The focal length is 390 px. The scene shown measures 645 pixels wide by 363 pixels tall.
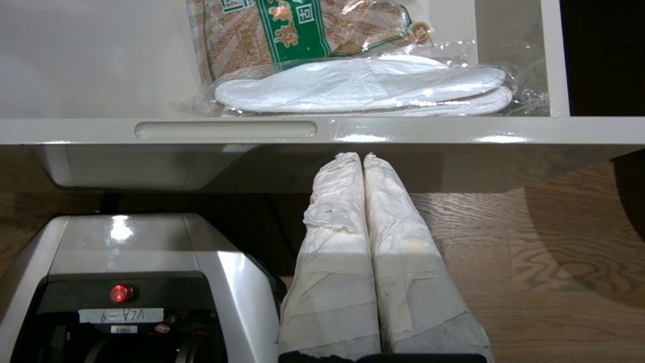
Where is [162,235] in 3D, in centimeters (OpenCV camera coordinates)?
(-24.9, 8.5, 60.6)

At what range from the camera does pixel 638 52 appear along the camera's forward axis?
890mm

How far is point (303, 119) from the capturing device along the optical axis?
0.869ft

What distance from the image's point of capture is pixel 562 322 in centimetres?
78.0

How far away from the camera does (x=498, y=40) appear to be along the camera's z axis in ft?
1.379

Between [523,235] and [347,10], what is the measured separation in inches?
24.30

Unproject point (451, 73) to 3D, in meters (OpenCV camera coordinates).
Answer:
(0.118, -0.098, 0.355)

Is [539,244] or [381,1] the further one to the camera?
[539,244]

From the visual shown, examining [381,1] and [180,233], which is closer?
[381,1]

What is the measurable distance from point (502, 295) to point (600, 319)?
213mm

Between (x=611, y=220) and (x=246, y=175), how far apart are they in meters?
0.838

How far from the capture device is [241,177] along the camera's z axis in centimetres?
36.0

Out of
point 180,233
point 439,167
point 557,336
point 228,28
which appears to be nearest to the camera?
point 439,167

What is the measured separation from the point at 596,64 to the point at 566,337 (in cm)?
61.8

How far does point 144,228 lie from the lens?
24.01 inches

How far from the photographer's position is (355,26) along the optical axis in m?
0.471

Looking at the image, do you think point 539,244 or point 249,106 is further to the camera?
point 539,244

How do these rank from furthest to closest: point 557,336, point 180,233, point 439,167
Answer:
point 557,336, point 180,233, point 439,167

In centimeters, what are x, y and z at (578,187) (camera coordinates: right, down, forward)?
(55.7, 1.3, 82.9)

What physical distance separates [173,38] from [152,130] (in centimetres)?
29.3

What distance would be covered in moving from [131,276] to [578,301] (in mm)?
858

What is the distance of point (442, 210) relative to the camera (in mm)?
833

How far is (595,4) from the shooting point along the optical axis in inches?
36.23
